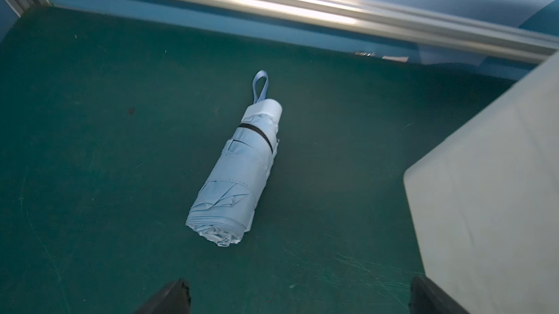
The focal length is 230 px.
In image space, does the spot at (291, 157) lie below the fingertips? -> No.
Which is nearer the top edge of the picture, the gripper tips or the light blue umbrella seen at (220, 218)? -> The light blue umbrella seen at (220, 218) is nearer the top of the picture than the gripper tips.
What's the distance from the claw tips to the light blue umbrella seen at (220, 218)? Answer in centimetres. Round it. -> Straight-line range from the fingertips to the light blue umbrella: 13 cm.
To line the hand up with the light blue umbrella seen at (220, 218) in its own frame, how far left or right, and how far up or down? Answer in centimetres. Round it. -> The sideways and vertical offset from the gripper's axis to the light blue umbrella seen at (220, 218) is 7 cm left and 5 cm down.
